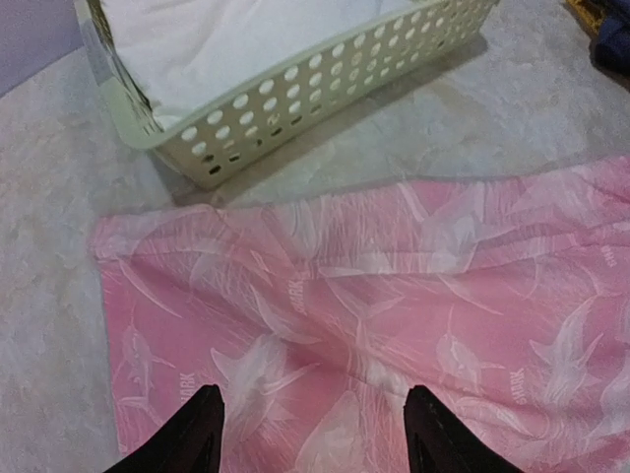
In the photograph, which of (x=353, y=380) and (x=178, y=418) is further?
(x=353, y=380)

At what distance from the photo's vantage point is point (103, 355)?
0.188m

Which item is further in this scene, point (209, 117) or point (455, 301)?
point (455, 301)

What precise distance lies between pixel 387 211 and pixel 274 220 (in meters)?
0.072

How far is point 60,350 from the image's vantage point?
188 millimetres

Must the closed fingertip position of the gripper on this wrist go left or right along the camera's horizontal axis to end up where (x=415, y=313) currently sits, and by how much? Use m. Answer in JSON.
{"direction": "right", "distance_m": 0.059}

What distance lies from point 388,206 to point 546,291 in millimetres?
117

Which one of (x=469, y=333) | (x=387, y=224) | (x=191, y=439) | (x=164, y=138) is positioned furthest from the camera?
(x=387, y=224)

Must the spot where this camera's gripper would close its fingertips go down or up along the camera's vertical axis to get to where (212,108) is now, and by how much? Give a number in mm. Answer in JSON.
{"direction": "up", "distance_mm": 108}

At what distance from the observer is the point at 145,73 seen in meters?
0.186

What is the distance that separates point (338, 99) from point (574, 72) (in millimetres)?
266

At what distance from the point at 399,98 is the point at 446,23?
0.068m

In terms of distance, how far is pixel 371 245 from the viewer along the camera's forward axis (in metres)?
0.203

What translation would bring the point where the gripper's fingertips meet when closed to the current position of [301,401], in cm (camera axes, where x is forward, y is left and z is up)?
(8.8, 0.7, -4.7)

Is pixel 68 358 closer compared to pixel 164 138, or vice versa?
pixel 164 138

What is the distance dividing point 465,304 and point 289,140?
155 mm

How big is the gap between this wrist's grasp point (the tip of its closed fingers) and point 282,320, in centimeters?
10.2

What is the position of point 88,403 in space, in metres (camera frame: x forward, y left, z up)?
(0.179, 0.159, -0.122)

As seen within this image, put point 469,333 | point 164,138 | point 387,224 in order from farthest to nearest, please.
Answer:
point 387,224 → point 469,333 → point 164,138

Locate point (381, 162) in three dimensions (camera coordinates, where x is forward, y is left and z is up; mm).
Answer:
(219, -46, 46)

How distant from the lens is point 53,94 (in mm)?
253

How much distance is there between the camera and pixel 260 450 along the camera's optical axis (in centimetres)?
16.9

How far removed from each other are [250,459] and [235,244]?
134 mm

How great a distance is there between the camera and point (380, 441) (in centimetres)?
17.2

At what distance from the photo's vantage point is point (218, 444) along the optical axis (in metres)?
0.085

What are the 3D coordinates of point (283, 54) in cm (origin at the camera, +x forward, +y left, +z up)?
(22.1, 2.1, 12.8)

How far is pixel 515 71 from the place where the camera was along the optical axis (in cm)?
24.2
